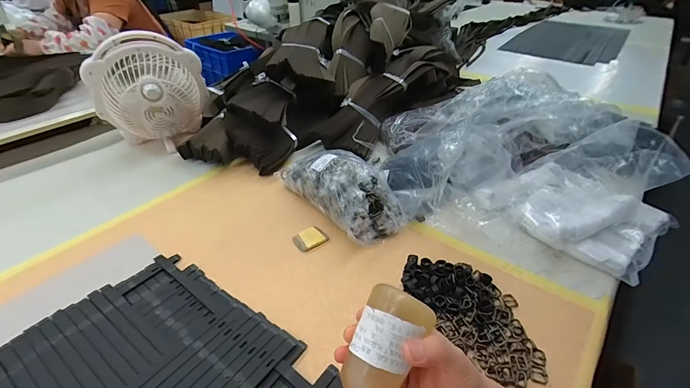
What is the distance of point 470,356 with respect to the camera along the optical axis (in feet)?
1.495

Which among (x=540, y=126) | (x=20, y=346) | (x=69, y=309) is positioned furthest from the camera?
(x=540, y=126)

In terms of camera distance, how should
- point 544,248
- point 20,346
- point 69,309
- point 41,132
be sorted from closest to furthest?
1. point 20,346
2. point 69,309
3. point 544,248
4. point 41,132

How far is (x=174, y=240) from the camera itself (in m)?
0.638

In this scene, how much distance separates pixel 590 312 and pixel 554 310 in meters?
0.060

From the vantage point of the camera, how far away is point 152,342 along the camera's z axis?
0.465 m

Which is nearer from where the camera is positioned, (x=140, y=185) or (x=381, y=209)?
(x=381, y=209)

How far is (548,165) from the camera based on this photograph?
69.8cm

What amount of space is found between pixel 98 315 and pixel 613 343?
119.8 cm

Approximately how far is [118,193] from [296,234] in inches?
18.30

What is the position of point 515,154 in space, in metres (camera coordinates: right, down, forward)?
(0.341, -0.078, 0.679)

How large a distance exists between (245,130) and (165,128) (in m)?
0.205

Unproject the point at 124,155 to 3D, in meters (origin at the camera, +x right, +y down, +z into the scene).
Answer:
(-0.571, -0.100, 0.882)

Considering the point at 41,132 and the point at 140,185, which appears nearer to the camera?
the point at 140,185

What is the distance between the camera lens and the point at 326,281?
1.838 ft

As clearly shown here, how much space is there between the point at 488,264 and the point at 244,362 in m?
0.406

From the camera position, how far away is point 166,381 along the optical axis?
0.422 metres

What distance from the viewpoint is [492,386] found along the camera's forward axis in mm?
333

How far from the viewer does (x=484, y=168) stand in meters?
0.716

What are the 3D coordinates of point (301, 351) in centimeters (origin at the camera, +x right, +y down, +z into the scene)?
(-5.9, 21.3, 45.9)

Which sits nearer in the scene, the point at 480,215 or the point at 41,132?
the point at 480,215

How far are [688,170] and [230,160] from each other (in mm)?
919

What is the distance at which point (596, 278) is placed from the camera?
0.566 m
